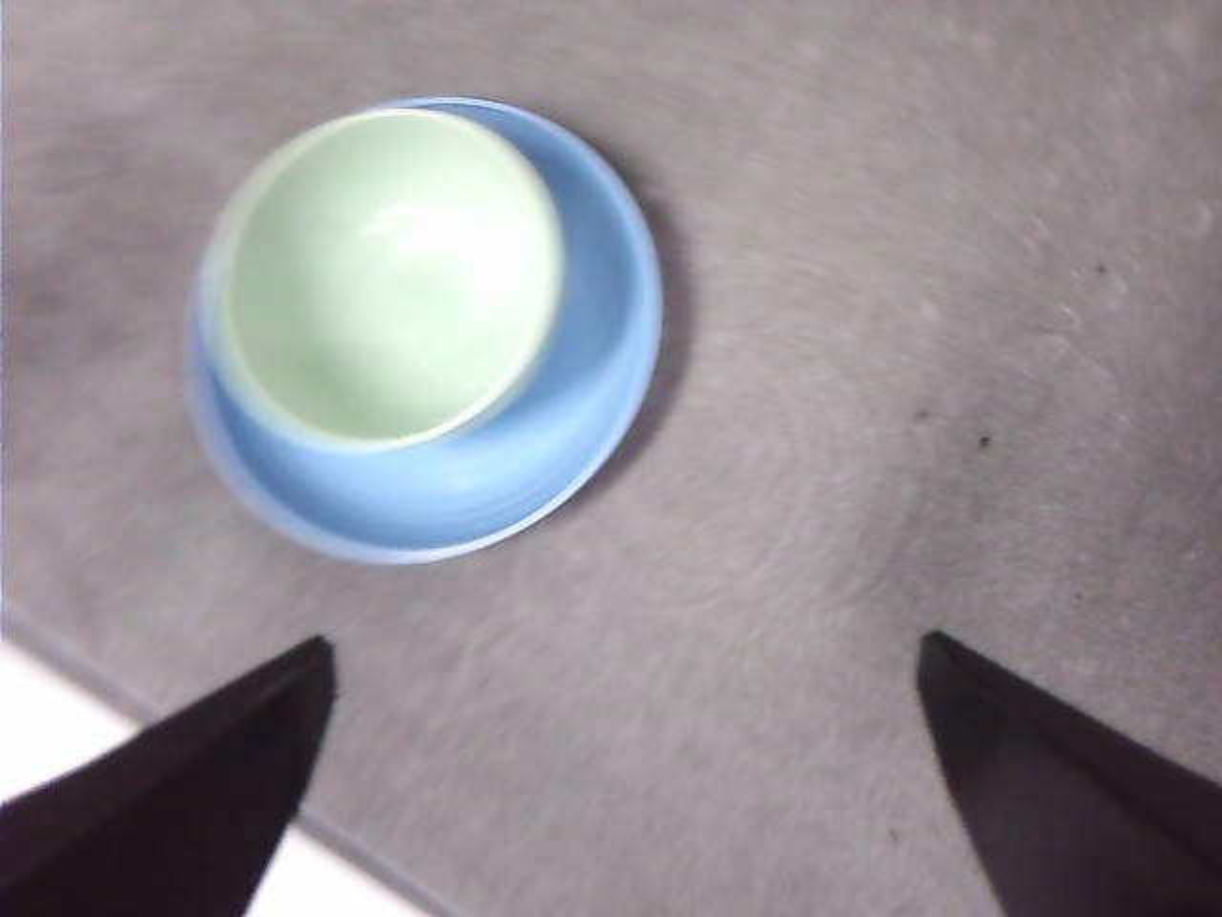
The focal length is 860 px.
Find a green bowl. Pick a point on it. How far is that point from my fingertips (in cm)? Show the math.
Where the fingertips would meet: pixel (633, 662), depth ≈ 12.3 cm
Green bowl: pixel (384, 262), depth ≈ 36.9 cm
Ahead = object depth - fingertip depth = 36.9 - 12.3 = 24.6 cm
Right of the fingertips ≈ -10.4 cm
Down from the fingertips ≈ -11.2 cm
Distance = √(ahead² + right² + down²) = √(24.6² + (-10.4)² + (-11.2)²) = 29.0 cm
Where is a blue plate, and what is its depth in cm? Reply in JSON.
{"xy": [413, 505], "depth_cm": 35.0}
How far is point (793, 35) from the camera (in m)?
0.374
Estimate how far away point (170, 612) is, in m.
0.371
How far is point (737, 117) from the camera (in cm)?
37.1
